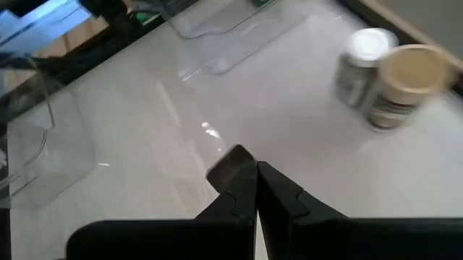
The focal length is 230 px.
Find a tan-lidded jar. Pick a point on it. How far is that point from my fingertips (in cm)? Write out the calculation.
Where the fingertips would meet: at (256, 170), depth ≈ 10.9 cm
Tan-lidded jar: at (415, 74), depth ≈ 23.2 cm
Forward = object depth - fingertip depth = 23.2 - 10.9 = 12.3 cm
Right of the fingertips ≈ 17.2 cm
Down from the fingertips ≈ -7.5 cm
Total distance = √(forward² + right² + down²) = √(12.3² + 17.2² + (-7.5)²) = 22.4 cm
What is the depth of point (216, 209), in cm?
6.2
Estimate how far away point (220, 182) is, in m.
0.351
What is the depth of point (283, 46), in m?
0.417
